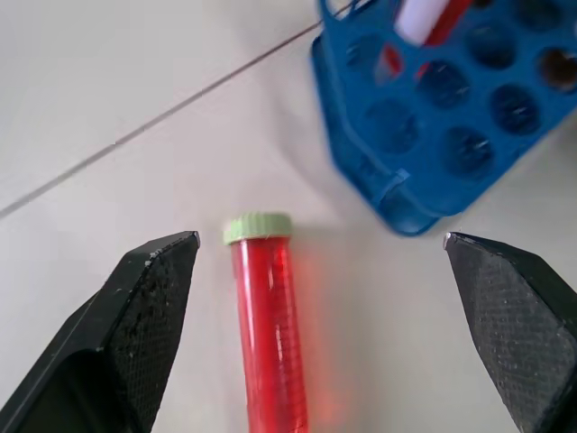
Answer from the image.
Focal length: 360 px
Prompt: Which is closer to the camera if you compare the point at (x=415, y=47) and the point at (x=145, y=159)?
Response: point at (x=415, y=47)

Prompt: From the camera's point of view, is the point at (x=415, y=107) or the point at (x=271, y=187) farther away?
Response: point at (x=271, y=187)

Prompt: Does the point at (x=413, y=59) or the point at (x=157, y=96) sit farther from the camera?
Response: point at (x=157, y=96)

Prompt: Is the point at (x=372, y=105) more distant from the camera than 0.24m? Yes or no?
Response: no

Prompt: How much is the distance from the point at (x=271, y=187) to the point at (x=415, y=107), in m?
Response: 0.087

